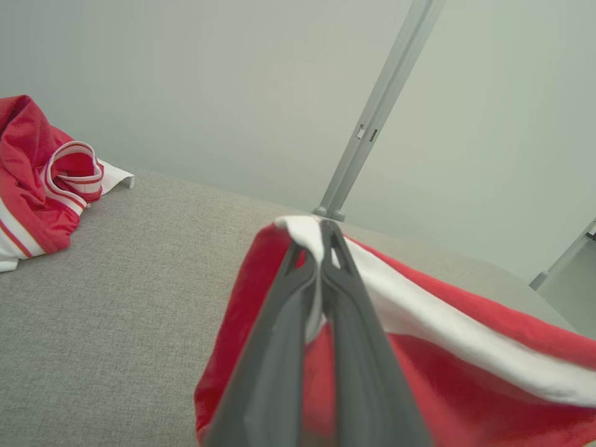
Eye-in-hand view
<question>is pixel (467,139) further away than 0.32 m from cam</question>
<answer>Yes</answer>
<question>what's the gap in depth from pixel (59,390) to pixel (316,156)
Measure in m. Tell me briefly.</question>
<answer>Roughly 0.571 m farther from the camera.</answer>
<question>farther from camera: pixel (310,144) than pixel (215,223)?</question>
<answer>Yes</answer>
<question>distance from pixel (215,223) to pixel (316,156)? Measure in m. Tell me briefly.</question>
<answer>I get 0.439 m.</answer>
<question>At what distance from the camera does pixel (161,55) appear? Measure in m. Tell me briefly.</question>
<answer>Approximately 0.600 m.</answer>
<question>How far is it from pixel (310,144) over to pixel (467,139)? Measure in m. Tell me briefly.</question>
<answer>Looks like 0.429 m.</answer>
<question>In three-dimensional space, how far apart are pixel (54,54) and pixel (59,390)? Measure in m. Tell me briefly.</question>
<answer>roughly 0.665 m</answer>
<question>Depth of pixel (54,54) from the viewer? Measure in m. Tell me briefly.</question>
<answer>I'd estimate 0.573 m.</answer>
